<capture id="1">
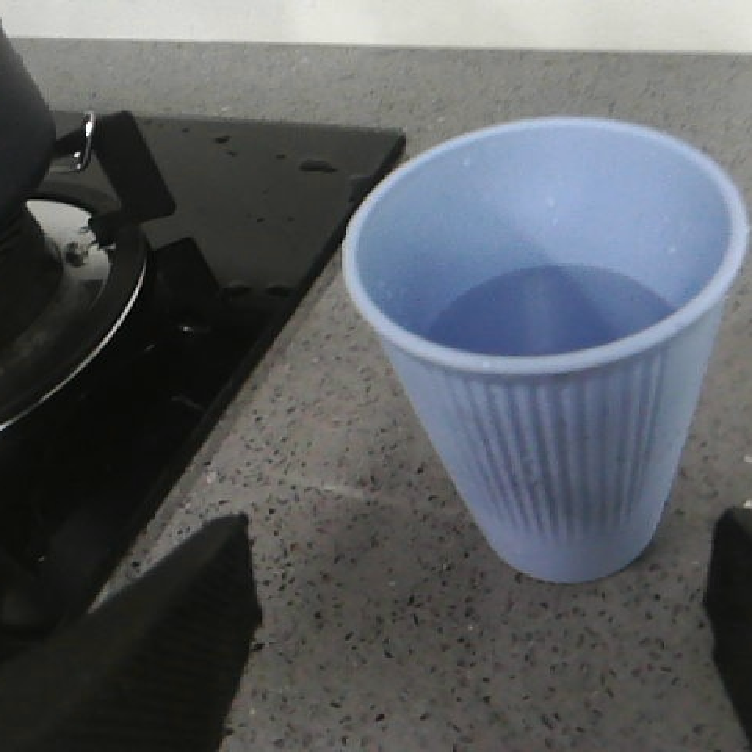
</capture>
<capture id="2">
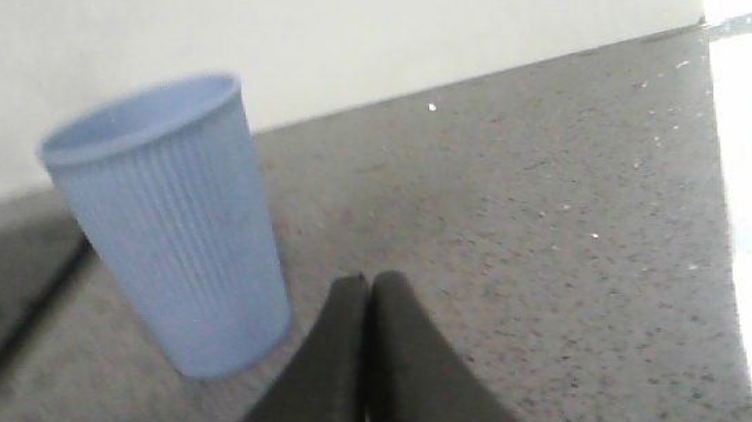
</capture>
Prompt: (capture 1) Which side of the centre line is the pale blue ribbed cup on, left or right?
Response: Right.

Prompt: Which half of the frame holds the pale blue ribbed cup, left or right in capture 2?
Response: Left.

